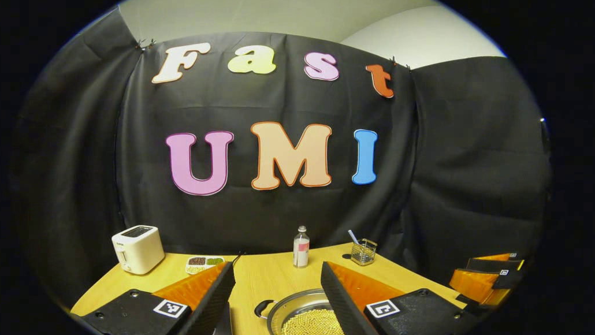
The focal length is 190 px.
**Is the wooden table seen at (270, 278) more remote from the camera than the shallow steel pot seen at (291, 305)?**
Yes.

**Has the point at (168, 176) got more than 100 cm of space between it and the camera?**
No.

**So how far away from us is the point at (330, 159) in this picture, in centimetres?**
In camera coordinates, the point at (330, 159) has a depth of 79.8 cm.

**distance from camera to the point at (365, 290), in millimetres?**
Looking through the camera, the point at (365, 290) is about 89 mm away.

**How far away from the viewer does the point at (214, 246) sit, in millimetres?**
From the lens, the point at (214, 246) is about 674 mm away.

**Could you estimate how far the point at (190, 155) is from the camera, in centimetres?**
The point at (190, 155) has a depth from the camera of 66.4 cm.

